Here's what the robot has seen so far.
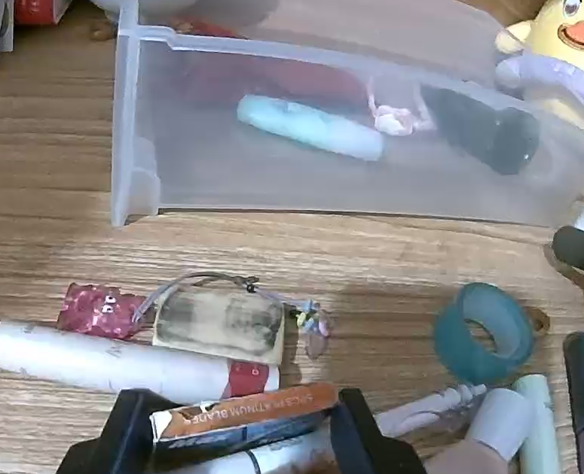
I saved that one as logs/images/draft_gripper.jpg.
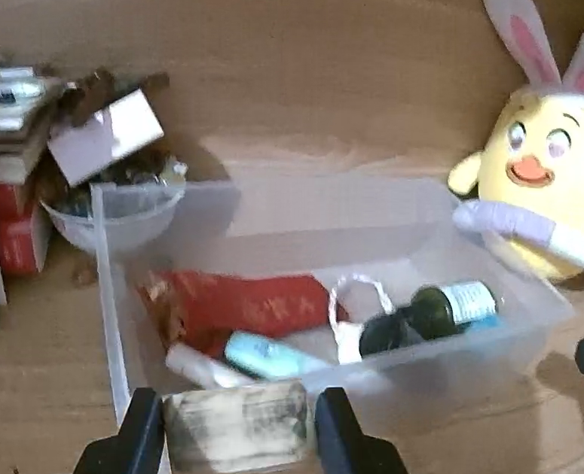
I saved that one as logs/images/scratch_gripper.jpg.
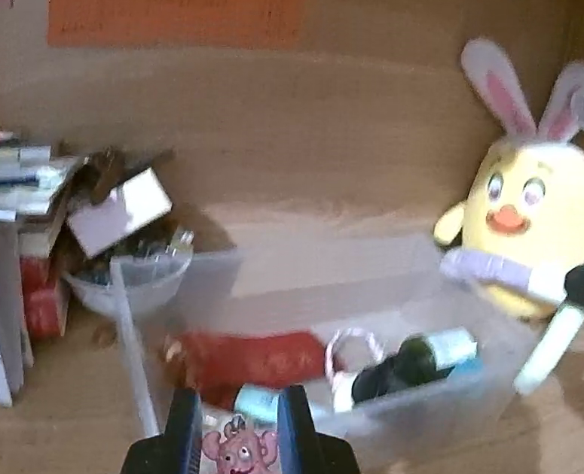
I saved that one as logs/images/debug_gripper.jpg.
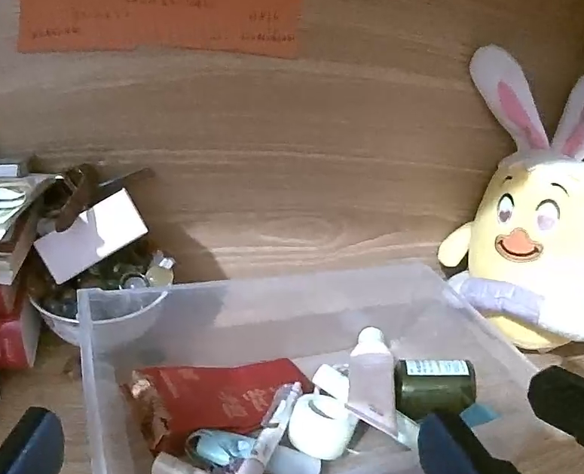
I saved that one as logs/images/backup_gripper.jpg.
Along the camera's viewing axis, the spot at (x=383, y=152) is 41.0 centimeters out.
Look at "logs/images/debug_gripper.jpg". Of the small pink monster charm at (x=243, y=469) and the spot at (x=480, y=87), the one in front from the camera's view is the small pink monster charm at (x=243, y=469).
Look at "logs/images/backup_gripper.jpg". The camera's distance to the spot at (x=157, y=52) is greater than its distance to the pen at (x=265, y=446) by 8.2 centimeters.
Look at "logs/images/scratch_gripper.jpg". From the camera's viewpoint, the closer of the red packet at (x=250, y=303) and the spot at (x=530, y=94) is the red packet at (x=250, y=303).
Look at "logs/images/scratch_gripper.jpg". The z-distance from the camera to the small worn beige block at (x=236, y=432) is 11.4 centimeters.
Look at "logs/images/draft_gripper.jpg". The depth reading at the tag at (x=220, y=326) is 13.7 centimeters.
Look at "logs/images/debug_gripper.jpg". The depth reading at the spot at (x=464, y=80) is 44.2 centimeters.
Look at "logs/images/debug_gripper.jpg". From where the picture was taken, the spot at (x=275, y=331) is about 37.7 centimeters away.
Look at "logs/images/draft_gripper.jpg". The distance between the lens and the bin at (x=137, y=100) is 12.9 centimeters.
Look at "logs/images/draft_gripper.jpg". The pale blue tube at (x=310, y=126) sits 15.9 centimeters from the camera.
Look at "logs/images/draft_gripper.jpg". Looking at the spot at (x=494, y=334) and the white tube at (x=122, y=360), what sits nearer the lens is the white tube at (x=122, y=360).
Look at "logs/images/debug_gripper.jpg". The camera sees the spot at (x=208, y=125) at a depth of 38.7 centimeters.
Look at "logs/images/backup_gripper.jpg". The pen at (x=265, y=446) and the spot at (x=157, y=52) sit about 27.8 centimeters from each other.
